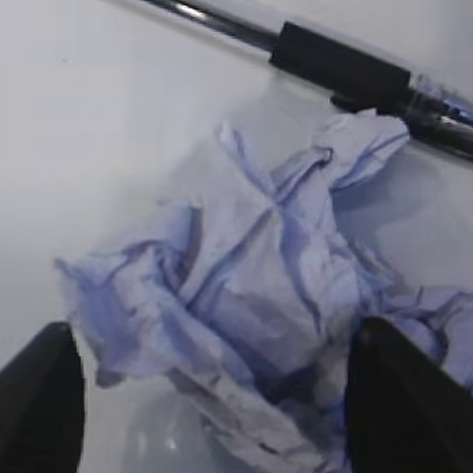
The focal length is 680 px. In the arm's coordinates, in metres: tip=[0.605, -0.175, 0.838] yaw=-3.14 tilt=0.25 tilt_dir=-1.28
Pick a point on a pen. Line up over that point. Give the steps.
Pen: at (241, 28)
Going straight down, the gripper lands at: (209, 339)
Gap right in the image: about 0.005 m
Gap up in the image: about 0.056 m
Image right, in the arm's axes = (cos(yaw), sin(yaw)) = (cos(-3.14), sin(-3.14)) = (-1.000, -0.002)
Image up, in the arm's axes = (-sin(yaw), cos(yaw)) = (0.002, -1.000)
Move = gap right * image right + gap up * image up = 0.005 * (-1.000, -0.002) + 0.056 * (0.002, -1.000) = (-0.005, -0.056) m
Target = tip + move = (0.605, -0.175) + (-0.005, -0.056) = (0.600, -0.231) m
Length of the move = sqrt((-0.005)^2 + (-0.056)^2) = 0.056 m
Lined up before moving (within 0.02 m)? 0.056 >= 0.02, so no
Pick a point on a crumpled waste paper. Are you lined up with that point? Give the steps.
Crumpled waste paper: at (276, 308)
Going straight down, the gripper lands at: (209, 339)
Gap right in the image: about 0.012 m
Gap up in the image: about 0.007 m
Image right, in the arm's axes = (cos(yaw), sin(yaw)) = (cos(-3.14), sin(-3.14)) = (-1.000, -0.002)
Image up, in the arm's axes = (-sin(yaw), cos(yaw)) = (0.002, -1.000)
Move = gap right * image right + gap up * image up = 0.012 * (-1.000, -0.002) + 0.007 * (0.002, -1.000) = (-0.012, -0.007) m
Target = tip + move = (0.605, -0.175) + (-0.012, -0.007) = (0.593, -0.182) m
Length of the move = sqrt((-0.012)^2 + (-0.007)^2) = 0.014 m
Lined up (within 0.02 m)? 0.014 < 0.02, so yes
